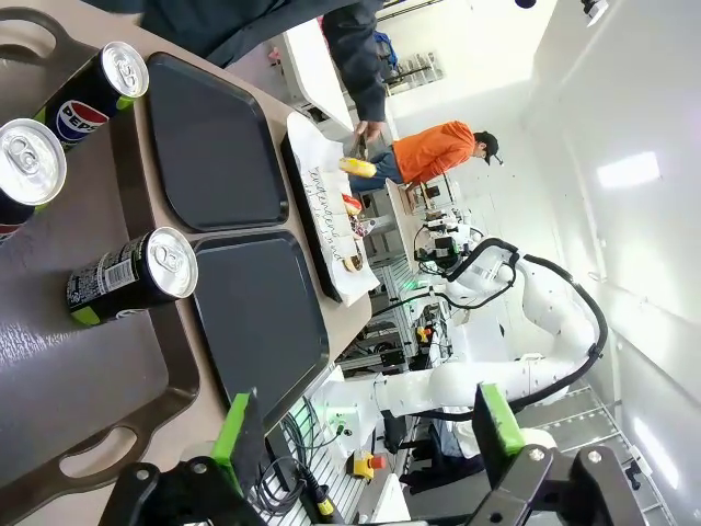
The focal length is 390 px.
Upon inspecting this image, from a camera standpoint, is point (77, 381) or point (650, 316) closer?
point (77, 381)

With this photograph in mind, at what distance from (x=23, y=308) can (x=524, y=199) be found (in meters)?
4.948

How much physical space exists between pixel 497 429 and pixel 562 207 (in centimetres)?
495.8

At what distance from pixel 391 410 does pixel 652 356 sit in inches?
137.39

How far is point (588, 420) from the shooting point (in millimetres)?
4233

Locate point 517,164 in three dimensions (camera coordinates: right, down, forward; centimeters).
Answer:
(194.1, -143.9, 441.5)

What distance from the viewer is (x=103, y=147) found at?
33.0 cm

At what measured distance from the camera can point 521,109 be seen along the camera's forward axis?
4185 millimetres

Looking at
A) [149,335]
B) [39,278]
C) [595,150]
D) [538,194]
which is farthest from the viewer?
[538,194]

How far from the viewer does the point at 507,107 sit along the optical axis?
4214mm

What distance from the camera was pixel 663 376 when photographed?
299.1 cm

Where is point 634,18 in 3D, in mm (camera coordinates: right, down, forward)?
(2199, -2107, 2056)

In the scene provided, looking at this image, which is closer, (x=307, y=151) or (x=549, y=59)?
(x=307, y=151)

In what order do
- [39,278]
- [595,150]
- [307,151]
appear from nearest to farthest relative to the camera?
[39,278] → [307,151] → [595,150]

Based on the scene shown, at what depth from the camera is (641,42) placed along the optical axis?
2.125 metres

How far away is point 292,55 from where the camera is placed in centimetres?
124.7

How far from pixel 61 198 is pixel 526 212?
192.83 inches

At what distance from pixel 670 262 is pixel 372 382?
309.5 centimetres

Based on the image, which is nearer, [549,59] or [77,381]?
[77,381]

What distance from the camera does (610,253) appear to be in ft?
11.872

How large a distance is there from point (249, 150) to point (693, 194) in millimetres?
3148

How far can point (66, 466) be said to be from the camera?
220mm

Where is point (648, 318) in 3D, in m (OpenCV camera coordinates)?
(2.818, 0.342, 3.108)
